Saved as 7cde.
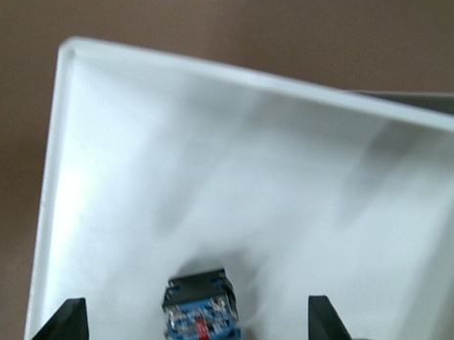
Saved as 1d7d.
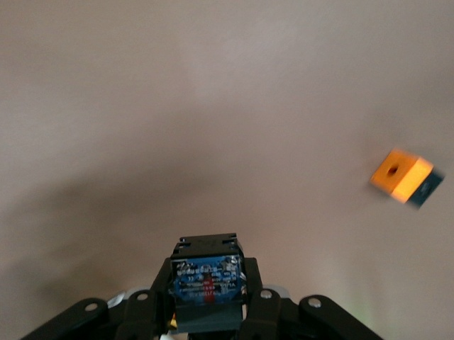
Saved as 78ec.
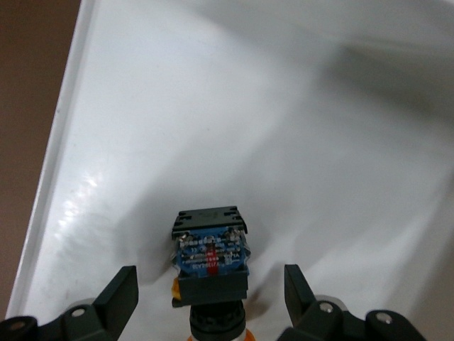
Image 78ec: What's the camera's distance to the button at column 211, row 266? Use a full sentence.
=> The camera is 5.5 in from the button at column 211, row 266.
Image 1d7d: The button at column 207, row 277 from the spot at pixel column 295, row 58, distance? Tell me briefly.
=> Roughly 17.0 in.
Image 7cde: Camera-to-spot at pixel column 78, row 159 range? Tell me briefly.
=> 7.9 in, roughly.
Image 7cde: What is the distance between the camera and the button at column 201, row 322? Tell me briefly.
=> About 8.1 in from the camera.
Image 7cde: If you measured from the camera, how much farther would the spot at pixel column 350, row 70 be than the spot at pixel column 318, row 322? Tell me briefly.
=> That's about 10.1 in.
